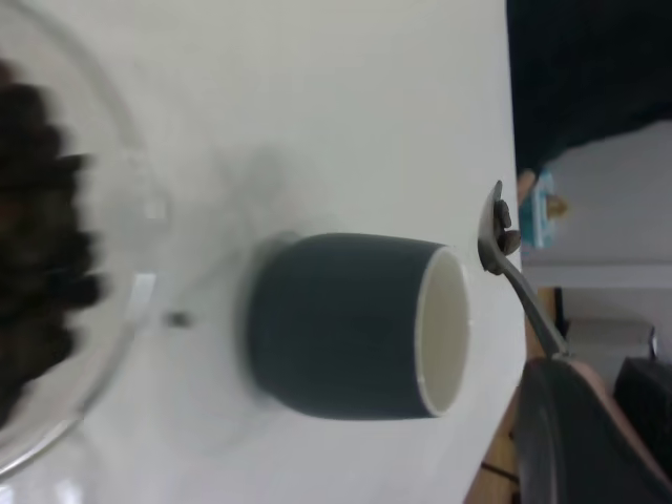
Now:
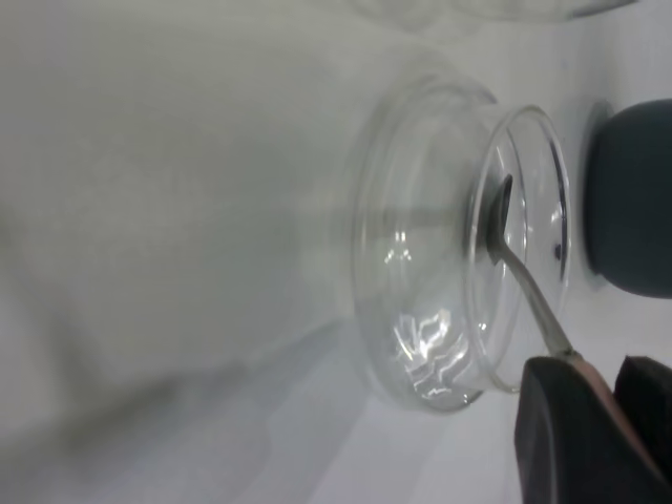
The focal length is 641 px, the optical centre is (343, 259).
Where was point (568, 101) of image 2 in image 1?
[195, 279]
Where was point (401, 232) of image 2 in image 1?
out of view
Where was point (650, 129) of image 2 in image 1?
[283, 288]
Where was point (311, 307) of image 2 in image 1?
out of view
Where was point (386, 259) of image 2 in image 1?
out of view
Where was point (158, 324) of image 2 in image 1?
out of view
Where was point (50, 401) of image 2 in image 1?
out of view
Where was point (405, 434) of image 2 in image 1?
out of view
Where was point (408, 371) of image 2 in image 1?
out of view
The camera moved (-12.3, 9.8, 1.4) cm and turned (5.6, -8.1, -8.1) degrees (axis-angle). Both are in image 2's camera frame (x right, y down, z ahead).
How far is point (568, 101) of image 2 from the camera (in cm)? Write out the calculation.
In image 1: (195, 279)
Lens distortion: small
With the camera's turn undone = (195, 279) rotated by (-5.6, 8.1, 8.1) degrees = (281, 326)
Parallax in x = 281 - 568 = -287 px
Pixels from centre = 281 - 343 = -62 px
Depth = (focal length * move right - pixels from centre * move ahead) / parallax = (641 * (-12.3) - (-62) * 1.4) / (-287) = (-7884.3 - (-86.8)) / (-287) = -7797.5 / (-287) = 27.2 cm
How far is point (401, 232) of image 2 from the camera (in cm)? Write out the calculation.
In image 1: out of view, so can't triangulate
Estimated depth ~ 16.8 cm
